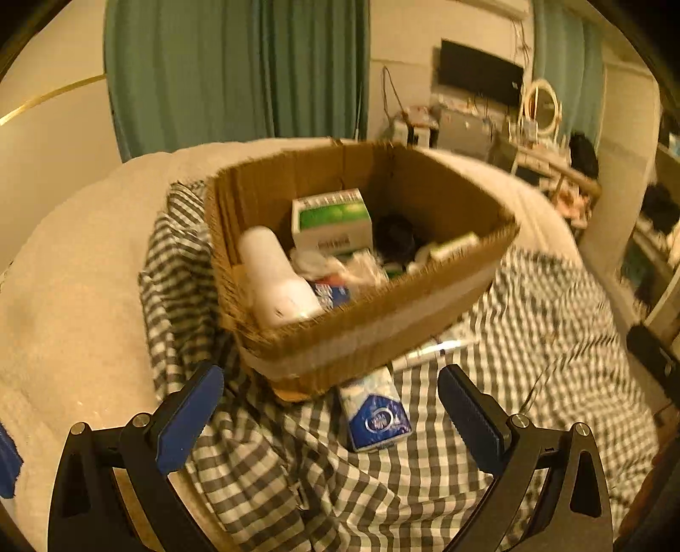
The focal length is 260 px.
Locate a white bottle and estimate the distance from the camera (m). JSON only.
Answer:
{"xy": [276, 281], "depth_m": 0.166}

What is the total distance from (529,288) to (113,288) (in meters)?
0.57

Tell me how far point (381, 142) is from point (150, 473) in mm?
403

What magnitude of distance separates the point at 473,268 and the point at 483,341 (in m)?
0.14

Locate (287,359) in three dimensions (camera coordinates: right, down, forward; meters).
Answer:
(-0.024, 0.038, 0.141)

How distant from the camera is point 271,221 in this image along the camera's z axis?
33.7 cm

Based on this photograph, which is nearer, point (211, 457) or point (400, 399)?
point (211, 457)

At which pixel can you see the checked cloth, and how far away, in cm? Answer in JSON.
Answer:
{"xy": [530, 340], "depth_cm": 28.8}

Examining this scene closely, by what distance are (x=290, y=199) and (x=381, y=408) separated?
0.27 meters

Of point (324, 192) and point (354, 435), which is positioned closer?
point (354, 435)

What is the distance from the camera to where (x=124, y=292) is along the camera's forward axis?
214 millimetres

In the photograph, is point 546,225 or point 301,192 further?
point 546,225

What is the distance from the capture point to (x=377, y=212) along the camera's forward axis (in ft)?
1.35

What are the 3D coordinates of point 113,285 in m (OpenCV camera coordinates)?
(-0.226, -0.005, 0.204)

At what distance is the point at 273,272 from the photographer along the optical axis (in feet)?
0.56

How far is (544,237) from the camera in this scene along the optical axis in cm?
38.6

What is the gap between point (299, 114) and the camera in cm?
197.6

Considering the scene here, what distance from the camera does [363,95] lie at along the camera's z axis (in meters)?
1.73

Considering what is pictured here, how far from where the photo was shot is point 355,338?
0.16 m
